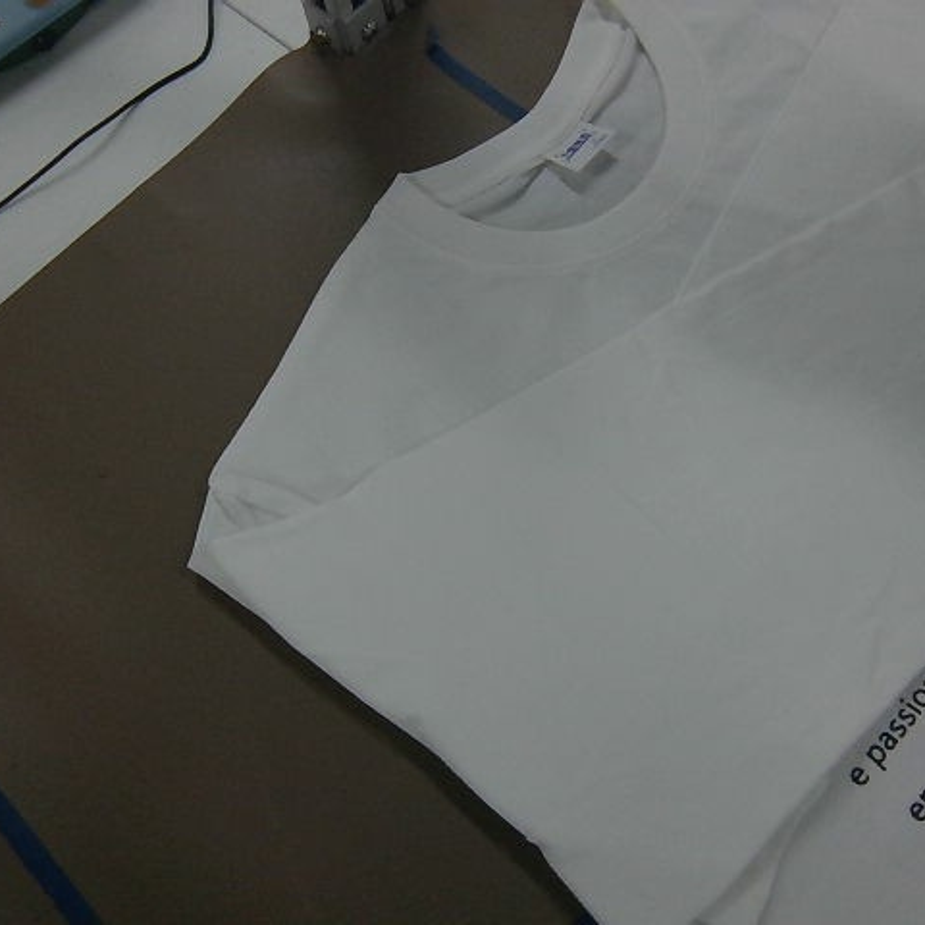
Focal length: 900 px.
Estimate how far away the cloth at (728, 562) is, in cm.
37.6
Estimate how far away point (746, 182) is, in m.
0.440
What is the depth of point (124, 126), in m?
0.631
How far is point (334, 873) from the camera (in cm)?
34.4
